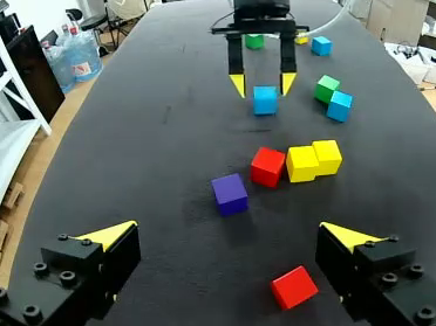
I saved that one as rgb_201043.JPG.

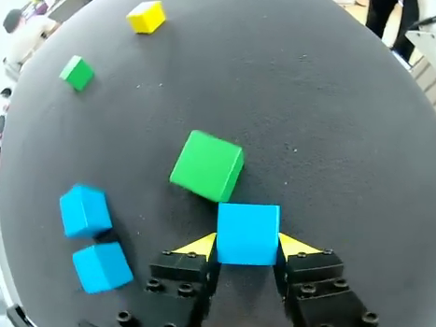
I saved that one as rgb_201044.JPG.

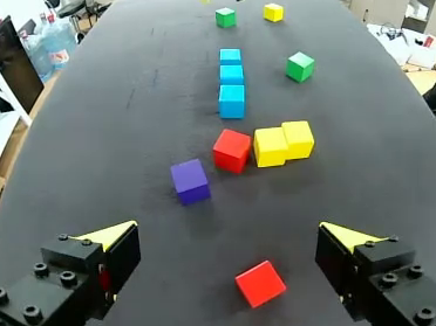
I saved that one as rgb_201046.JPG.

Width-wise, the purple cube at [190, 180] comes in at 1.2 inches.
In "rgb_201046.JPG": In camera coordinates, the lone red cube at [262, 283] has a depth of 6.5 inches.
